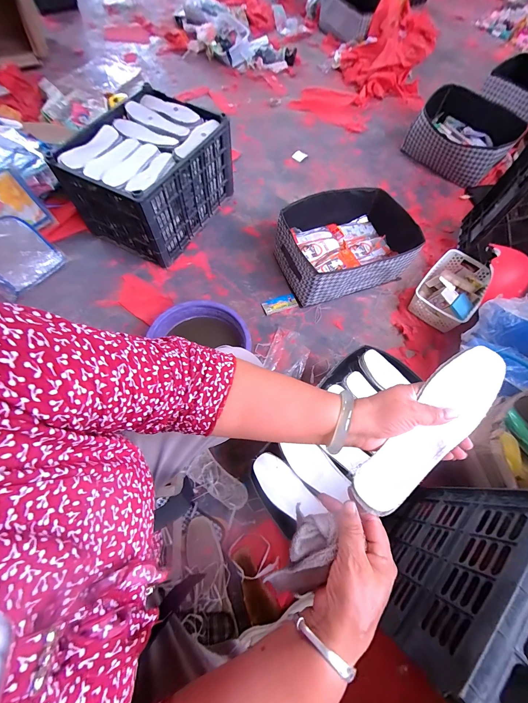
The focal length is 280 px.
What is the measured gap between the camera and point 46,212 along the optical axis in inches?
44.57

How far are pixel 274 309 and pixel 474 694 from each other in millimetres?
898

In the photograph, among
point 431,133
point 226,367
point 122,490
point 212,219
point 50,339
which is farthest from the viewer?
point 431,133

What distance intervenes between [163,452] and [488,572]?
0.464m

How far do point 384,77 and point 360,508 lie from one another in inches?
88.22

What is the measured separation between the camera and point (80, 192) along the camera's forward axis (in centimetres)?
95.7

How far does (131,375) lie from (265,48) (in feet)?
7.578

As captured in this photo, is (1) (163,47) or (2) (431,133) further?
(1) (163,47)

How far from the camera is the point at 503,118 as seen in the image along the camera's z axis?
140.4cm

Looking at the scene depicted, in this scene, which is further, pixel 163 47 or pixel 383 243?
pixel 163 47

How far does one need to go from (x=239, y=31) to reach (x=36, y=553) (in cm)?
247.7

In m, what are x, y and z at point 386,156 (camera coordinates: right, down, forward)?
(0.619, -0.977, 1.443)

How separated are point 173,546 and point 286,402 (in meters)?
0.617

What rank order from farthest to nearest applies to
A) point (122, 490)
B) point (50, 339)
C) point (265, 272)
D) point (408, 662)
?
1. point (265, 272)
2. point (408, 662)
3. point (122, 490)
4. point (50, 339)

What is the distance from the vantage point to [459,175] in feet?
4.413

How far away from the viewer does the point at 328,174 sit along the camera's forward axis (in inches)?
53.41

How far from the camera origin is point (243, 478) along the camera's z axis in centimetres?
75.8

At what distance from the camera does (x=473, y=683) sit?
259 millimetres

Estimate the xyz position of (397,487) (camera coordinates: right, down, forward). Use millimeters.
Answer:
(146, 150, 296)

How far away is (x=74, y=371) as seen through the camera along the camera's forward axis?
0.679 ft

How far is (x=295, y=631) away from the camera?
25.1 centimetres

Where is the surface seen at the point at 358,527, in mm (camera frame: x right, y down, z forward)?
(96, 179, 274)

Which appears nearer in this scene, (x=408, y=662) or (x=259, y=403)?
(x=259, y=403)
